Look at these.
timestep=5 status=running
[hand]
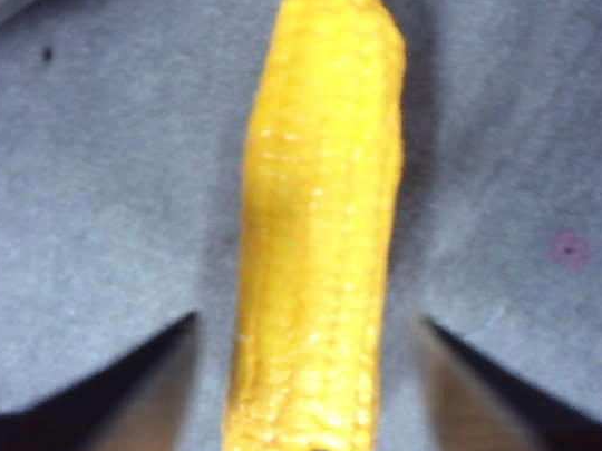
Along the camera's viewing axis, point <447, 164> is 14.6 cm out.
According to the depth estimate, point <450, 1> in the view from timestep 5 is 13.8 cm from the camera.
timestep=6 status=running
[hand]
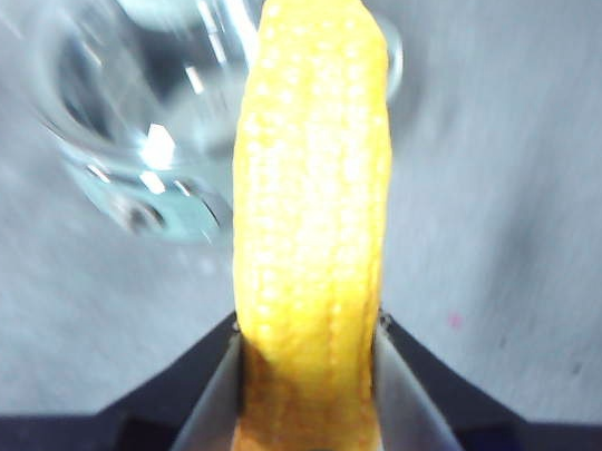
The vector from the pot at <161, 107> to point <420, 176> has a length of 23.9 cm.
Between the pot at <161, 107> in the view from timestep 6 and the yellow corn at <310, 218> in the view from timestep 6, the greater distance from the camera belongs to the pot.
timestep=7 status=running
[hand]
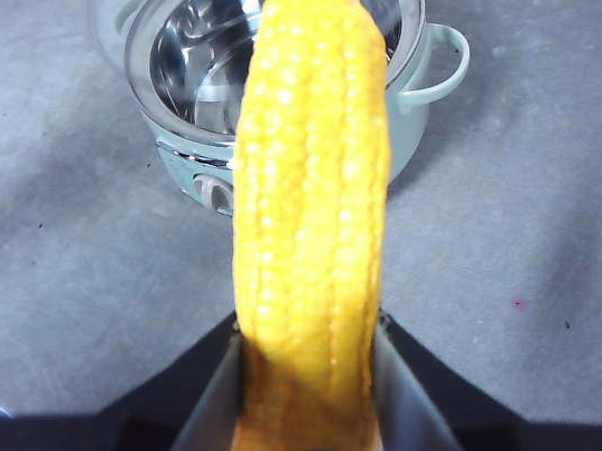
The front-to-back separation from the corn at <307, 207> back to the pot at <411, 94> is 24.4 cm.
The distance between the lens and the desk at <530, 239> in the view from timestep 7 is 41.1 cm.
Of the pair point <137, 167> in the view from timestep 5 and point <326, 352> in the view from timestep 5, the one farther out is point <137, 167> in the view from timestep 5.
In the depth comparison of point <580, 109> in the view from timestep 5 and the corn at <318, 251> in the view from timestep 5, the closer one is the corn at <318, 251> in the view from timestep 5.
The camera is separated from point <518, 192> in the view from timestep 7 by 43.3 cm.
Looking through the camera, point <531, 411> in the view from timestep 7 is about 35.3 cm away.
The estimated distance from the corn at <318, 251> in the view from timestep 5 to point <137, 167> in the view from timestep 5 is 7.1 cm.
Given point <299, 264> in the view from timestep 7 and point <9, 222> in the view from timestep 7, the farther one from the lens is point <9, 222> in the view from timestep 7.
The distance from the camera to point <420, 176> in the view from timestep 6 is 44.2 cm.
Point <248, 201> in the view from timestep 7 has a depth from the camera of 11.1 cm.
